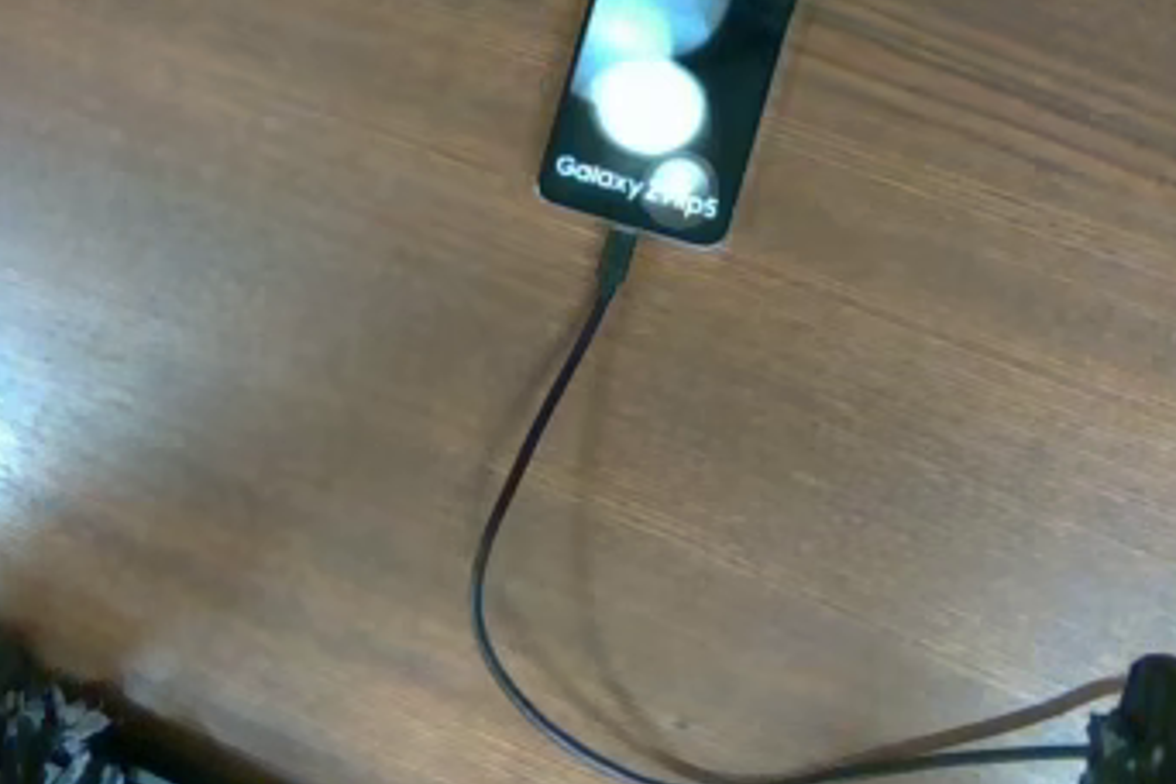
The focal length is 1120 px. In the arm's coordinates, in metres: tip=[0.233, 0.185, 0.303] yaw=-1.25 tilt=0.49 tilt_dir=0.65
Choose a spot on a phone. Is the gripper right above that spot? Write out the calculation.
Phone: at (682, 39)
Where the gripper would land: (738, 422)
Error right in the picture ≈ -0.019 m
Error up in the picture ≈ 0.138 m
Picture right, in the arm's axes = (cos(yaw), sin(yaw)) = (cos(-1.25), sin(-1.25)) = (0.315, -0.949)
Picture up, in the arm's axes = (-sin(yaw), cos(yaw)) = (0.949, 0.315)
Move = error right × picture right + error up × picture up = -0.019 × (0.315, -0.949) + 0.138 × (0.949, 0.315) = (0.125, 0.062) m
Goal = tip + move = (0.233, 0.185) + (0.125, 0.062) = (0.358, 0.247) m
Length of the move = √(0.125² + 0.062²) = 0.140 m
Lined up (within 0.02 m)? 0.140 ≥ 0.02, so no
